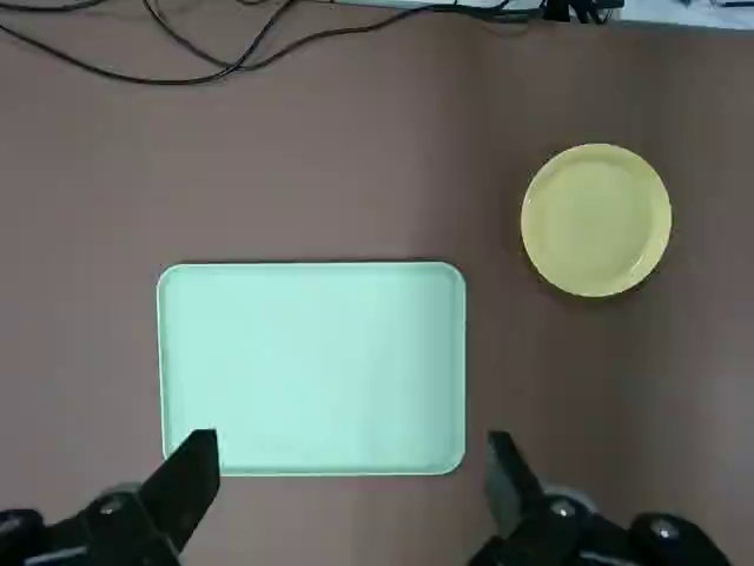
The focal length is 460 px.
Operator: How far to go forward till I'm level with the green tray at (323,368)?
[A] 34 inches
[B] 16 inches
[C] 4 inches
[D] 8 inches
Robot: B
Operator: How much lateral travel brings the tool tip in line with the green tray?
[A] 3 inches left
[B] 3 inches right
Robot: A
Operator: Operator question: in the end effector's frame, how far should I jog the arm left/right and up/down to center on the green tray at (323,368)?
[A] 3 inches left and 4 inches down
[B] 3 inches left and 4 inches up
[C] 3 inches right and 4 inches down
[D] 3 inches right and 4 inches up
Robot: A
